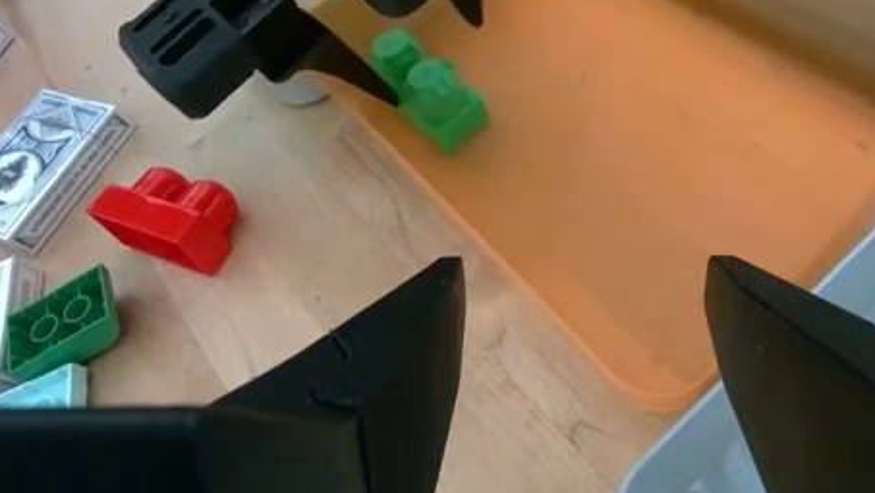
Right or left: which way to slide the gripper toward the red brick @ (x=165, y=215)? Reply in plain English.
With respect to the fingers, the red brick @ (x=165, y=215) is located on the left.
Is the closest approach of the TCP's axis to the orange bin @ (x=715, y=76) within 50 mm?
No.
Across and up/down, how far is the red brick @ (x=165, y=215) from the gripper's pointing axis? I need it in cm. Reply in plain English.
To line the gripper up with the red brick @ (x=165, y=215) in its own frame, it should move 18.0 cm to the left and 6.5 cm down.
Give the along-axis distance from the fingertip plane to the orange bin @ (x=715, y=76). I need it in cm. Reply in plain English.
Counting only the direction the gripper points, the orange bin @ (x=715, y=76) is ahead of the jaw tips by 20.8 cm.
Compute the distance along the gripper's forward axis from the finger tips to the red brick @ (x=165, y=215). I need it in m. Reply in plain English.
In the gripper's forward direction, the gap from the tips to the red brick @ (x=165, y=215) measures 0.169 m.
